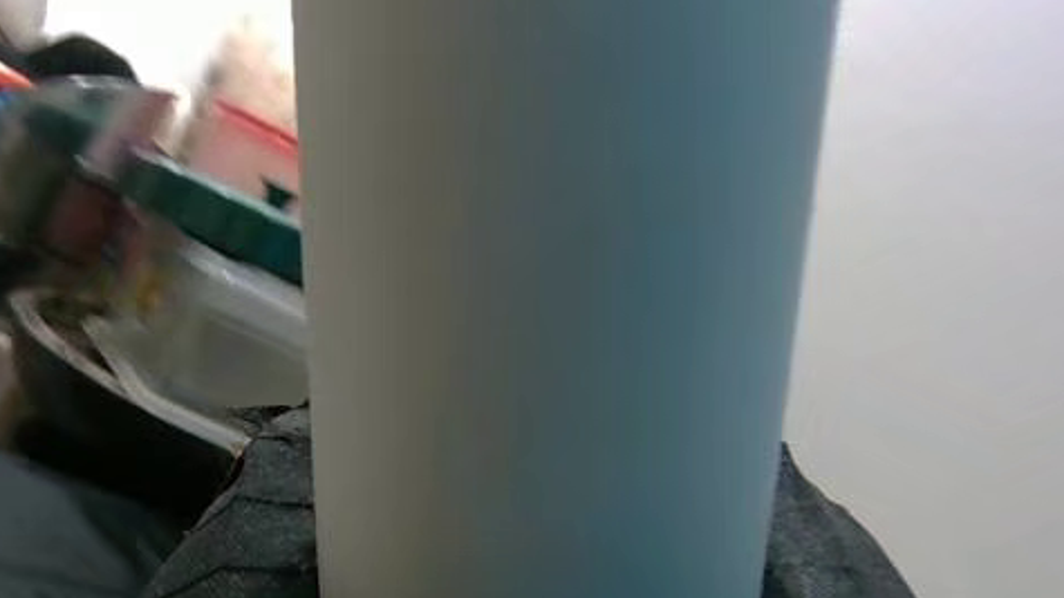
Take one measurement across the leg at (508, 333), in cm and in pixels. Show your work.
Physical size ≈ 3.1 cm
Edges: (312, 333), (794, 333)
Apparent size = 794 - 312 = 482 px
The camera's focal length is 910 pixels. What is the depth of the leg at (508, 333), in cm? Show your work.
Distance = focal length * physical size / apparent size = 910 * 3.1 / 482 = 5.9 cm
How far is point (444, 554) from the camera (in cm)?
5.6
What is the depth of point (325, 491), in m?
0.061
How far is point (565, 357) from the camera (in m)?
0.053
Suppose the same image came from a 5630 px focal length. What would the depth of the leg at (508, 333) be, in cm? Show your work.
Distance = focal length * physical size / apparent size = 5630 * 3.1 / 482 = 36.2 cm
